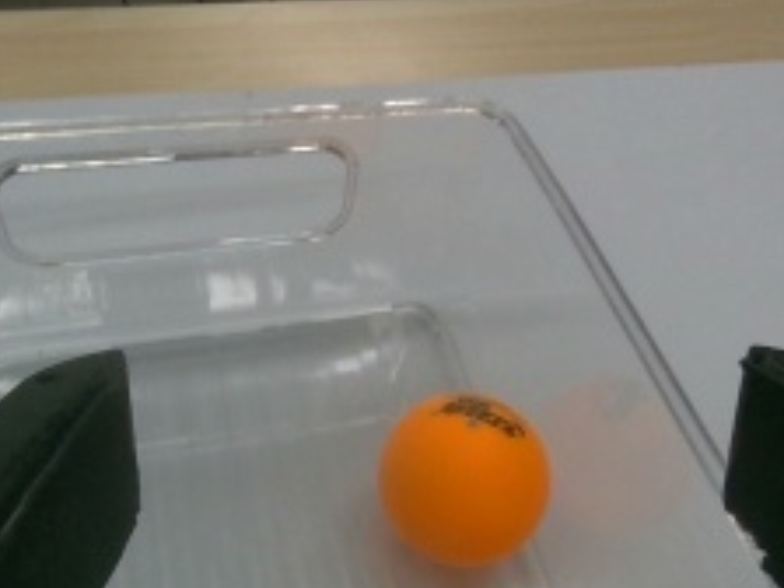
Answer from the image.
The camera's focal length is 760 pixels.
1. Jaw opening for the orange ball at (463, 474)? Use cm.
3.8
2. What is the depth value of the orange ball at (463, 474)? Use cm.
16.6
